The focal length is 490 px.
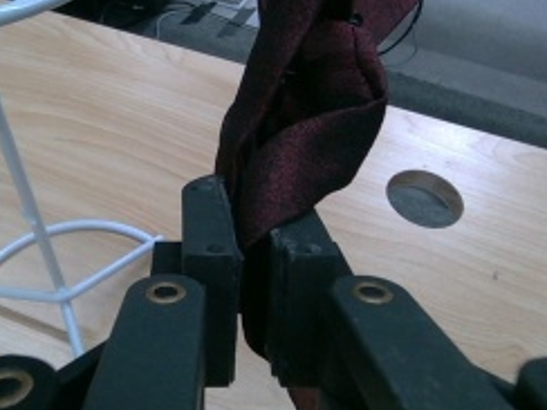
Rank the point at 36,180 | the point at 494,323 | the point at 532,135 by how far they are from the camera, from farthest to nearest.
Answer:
1. the point at 532,135
2. the point at 36,180
3. the point at 494,323

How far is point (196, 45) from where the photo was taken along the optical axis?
5.122 feet

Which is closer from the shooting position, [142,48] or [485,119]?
[142,48]

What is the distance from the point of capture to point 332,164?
94mm

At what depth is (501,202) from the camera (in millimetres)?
339

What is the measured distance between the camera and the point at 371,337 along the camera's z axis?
67mm

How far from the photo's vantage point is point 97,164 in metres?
0.323

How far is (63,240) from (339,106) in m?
0.237

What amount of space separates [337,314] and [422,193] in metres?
0.279

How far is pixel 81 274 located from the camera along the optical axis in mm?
269

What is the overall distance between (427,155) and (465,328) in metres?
0.128

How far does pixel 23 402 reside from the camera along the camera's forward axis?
0.051m

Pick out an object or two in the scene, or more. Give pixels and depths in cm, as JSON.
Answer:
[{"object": "dark red cloth", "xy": [310, 106], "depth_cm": 9.7}]

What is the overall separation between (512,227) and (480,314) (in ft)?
0.233

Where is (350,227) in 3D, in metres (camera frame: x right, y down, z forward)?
(0.046, 0.014, 0.312)

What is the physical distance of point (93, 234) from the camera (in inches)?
11.28

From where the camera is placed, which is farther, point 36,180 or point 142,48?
point 142,48

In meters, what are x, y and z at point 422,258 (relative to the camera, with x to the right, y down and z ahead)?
(0.086, 0.032, 0.304)
